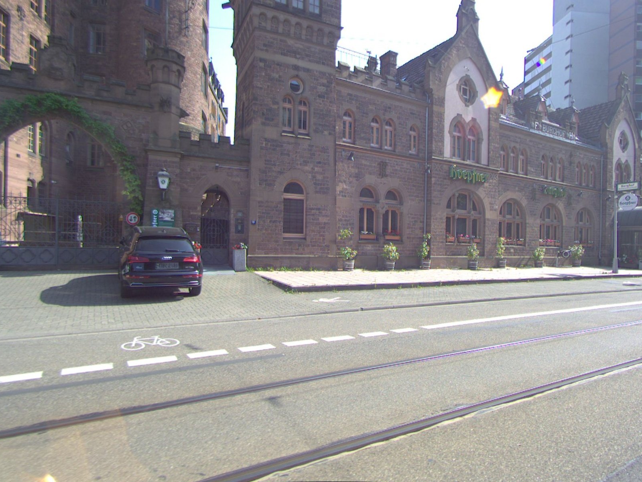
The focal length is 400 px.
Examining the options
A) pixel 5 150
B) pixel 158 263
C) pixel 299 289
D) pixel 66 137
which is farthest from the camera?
pixel 66 137

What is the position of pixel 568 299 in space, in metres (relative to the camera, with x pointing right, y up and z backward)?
(7.37, -1.66, -11.53)

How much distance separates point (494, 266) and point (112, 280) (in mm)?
17236

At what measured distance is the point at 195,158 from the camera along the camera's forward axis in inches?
577

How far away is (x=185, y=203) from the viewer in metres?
14.5

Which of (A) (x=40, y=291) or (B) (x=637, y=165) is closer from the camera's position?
(A) (x=40, y=291)

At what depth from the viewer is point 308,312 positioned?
8760 millimetres

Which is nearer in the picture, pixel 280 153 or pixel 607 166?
pixel 280 153

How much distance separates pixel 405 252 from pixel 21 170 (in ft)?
68.9

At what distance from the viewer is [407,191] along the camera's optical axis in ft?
62.4

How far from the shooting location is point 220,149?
15047mm

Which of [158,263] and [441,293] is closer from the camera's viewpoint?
[158,263]

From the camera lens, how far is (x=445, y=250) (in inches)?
786

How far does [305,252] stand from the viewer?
15.9 meters

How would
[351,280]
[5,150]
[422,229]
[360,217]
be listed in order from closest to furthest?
[351,280], [360,217], [422,229], [5,150]

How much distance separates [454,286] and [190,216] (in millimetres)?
9741

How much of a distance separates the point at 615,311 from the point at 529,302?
6.81 feet

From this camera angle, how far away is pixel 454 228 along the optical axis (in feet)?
68.2

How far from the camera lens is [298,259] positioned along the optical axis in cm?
1578

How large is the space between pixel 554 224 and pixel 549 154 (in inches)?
172

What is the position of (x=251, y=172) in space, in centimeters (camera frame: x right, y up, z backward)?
(-262, 249, -1507)

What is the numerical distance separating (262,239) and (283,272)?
193cm

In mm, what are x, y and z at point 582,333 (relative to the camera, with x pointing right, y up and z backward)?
(4491, -1537, -6654)
